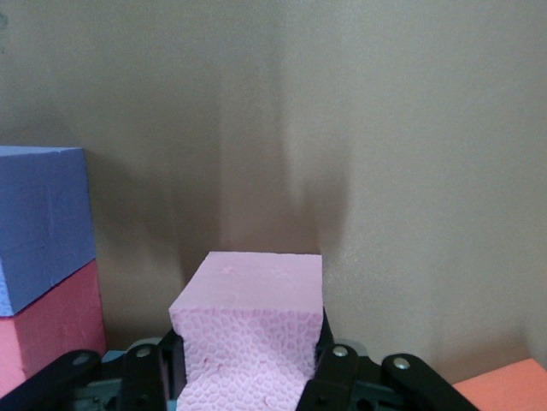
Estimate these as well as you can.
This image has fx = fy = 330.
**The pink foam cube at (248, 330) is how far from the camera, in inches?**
Approximately 4.9 in.

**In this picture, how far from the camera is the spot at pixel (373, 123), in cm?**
Approximately 16.1 cm.

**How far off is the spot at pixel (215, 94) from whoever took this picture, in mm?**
Approximately 159 mm.

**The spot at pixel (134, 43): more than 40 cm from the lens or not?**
No.

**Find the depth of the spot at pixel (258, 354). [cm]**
Approximately 12.6 cm.

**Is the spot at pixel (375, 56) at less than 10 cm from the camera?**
No.

